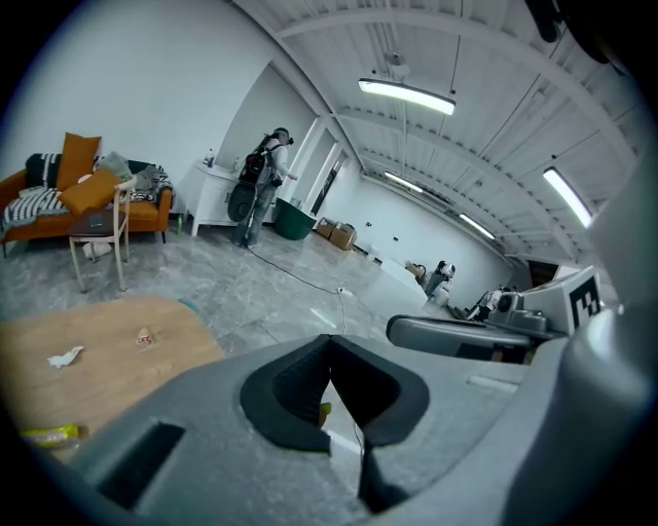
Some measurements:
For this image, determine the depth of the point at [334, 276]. I'd estimate 2.477 meters.
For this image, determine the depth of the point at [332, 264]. I'd estimate 2.959 meters.
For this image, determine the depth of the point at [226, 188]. I'd estimate 1.550 meters.
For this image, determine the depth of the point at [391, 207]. I'd estimate 5.111 meters.
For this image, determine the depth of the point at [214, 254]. I'd estimate 1.444 meters.
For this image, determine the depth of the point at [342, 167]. I'd estimate 4.440 meters.
